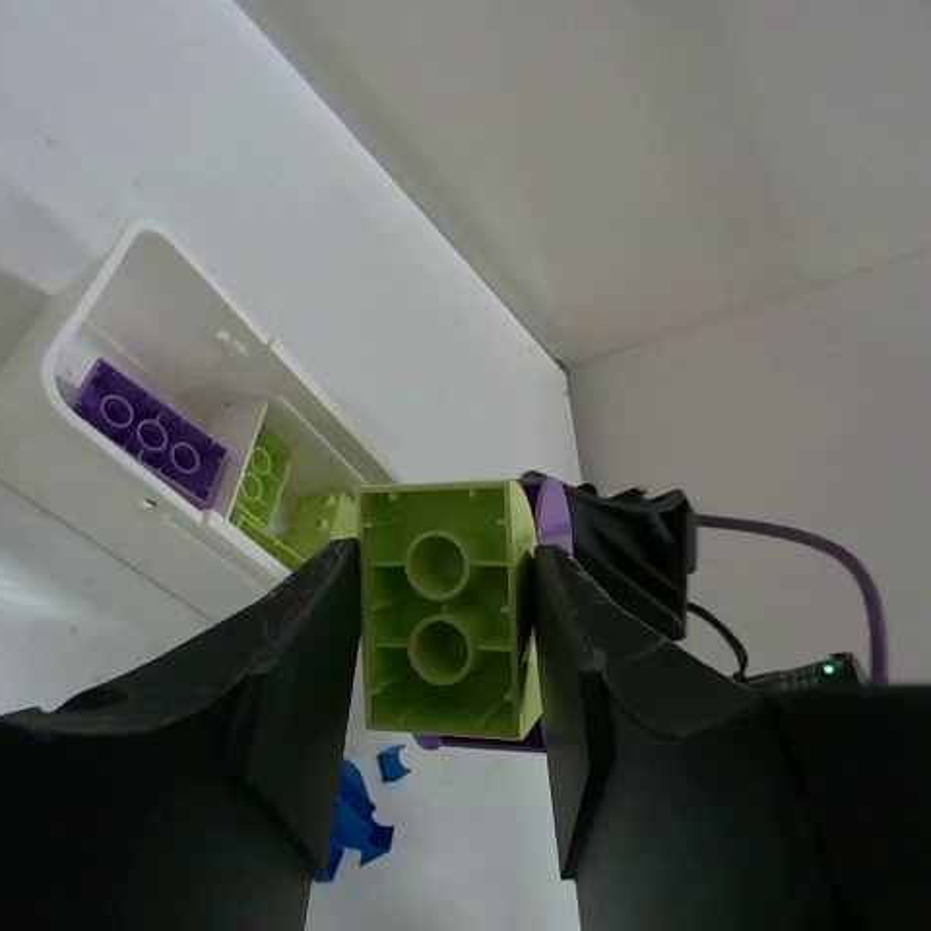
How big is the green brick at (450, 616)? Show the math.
Actual size ~ 4.4 cm
Opposite edges: (446, 485), (454, 733)
Size in the image = sqrt((454 - 446)**2 + (733 - 485)**2) = 248 px
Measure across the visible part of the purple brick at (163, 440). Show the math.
Actual size ~ 6.2 cm
Opposite edges: (84, 381), (216, 480)
Size in the image = sqrt((216 - 84)**2 + (480 - 381)**2) = 165 px
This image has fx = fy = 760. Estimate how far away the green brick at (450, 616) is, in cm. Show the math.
Distance from the camera = focal length * actual size / size in the image = 760 * 4.4 / 248 = 13.5 cm
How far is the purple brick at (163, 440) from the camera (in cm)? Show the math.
Distance from the camera = focal length * actual size / size in the image = 760 * 6.2 / 165 = 28.6 cm
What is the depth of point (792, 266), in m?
0.84
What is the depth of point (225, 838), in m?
0.07
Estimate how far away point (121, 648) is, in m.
0.29
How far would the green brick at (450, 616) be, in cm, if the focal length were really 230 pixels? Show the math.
Distance from the camera = focal length * actual size / size in the image = 230 * 4.4 / 248 = 4.1 cm
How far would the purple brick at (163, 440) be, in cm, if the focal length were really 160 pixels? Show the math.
Distance from the camera = focal length * actual size / size in the image = 160 * 6.2 / 165 = 6.0 cm
